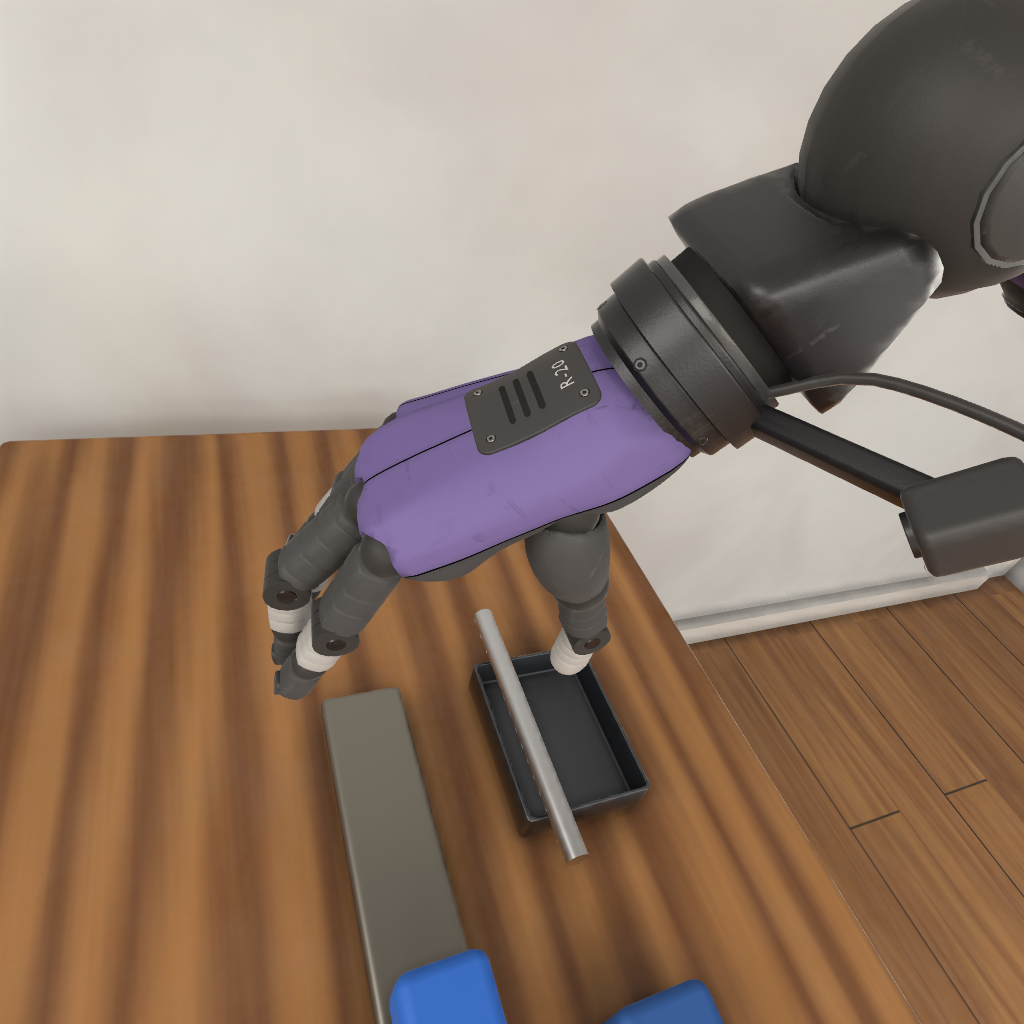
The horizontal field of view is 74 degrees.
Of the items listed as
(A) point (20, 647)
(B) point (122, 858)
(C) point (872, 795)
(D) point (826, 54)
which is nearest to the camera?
(B) point (122, 858)

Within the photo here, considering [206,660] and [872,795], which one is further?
[872,795]

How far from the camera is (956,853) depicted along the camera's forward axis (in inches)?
53.81

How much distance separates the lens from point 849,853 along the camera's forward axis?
1317 mm

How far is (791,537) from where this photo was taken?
149.3cm

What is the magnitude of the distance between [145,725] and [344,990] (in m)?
0.23

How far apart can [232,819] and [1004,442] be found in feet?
5.61

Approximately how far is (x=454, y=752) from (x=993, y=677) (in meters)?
1.81

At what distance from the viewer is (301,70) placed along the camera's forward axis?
0.61 meters

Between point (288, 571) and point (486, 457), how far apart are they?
0.08 m

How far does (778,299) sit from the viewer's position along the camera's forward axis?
169 mm

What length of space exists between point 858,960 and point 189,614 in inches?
22.03

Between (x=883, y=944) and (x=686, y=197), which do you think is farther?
(x=883, y=944)

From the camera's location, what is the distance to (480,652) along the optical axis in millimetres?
591

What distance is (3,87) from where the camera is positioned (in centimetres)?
54.7

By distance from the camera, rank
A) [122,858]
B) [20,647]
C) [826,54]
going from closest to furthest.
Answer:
[122,858] < [20,647] < [826,54]

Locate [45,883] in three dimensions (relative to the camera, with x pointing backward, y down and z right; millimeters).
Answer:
(-403, 220, -277)

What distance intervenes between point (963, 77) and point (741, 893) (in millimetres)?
503

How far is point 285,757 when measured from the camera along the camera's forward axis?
488 millimetres

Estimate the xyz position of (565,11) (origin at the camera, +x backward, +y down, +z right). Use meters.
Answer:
(-0.643, -0.474, 0.051)

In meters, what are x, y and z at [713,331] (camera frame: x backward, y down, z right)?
(-0.184, -0.049, 0.055)

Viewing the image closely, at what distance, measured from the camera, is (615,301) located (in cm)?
20.2

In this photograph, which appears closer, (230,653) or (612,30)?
(230,653)
